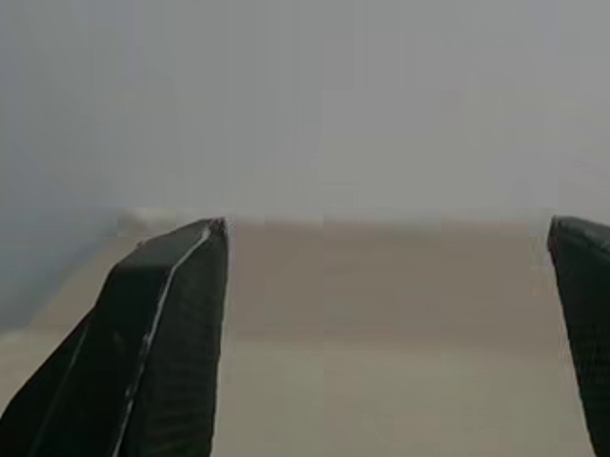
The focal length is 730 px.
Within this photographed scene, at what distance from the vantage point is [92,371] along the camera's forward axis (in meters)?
0.067

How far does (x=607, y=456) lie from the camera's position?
0.085 m

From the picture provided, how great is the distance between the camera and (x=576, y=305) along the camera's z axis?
9.4cm

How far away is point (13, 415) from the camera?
0.219 ft

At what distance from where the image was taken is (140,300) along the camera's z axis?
0.242 feet
